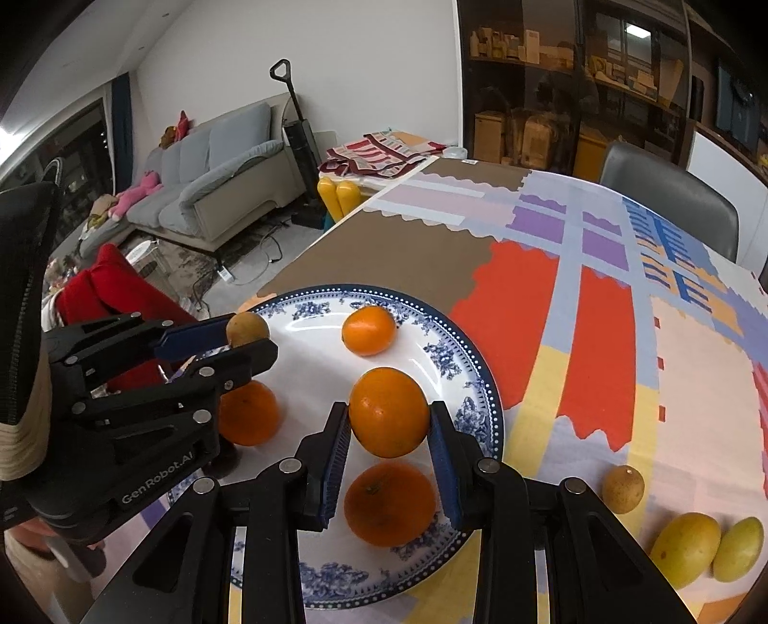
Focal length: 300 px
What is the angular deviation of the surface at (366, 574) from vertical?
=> About 78°.
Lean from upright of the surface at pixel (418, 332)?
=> About 76°.
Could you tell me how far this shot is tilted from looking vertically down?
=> About 45°.
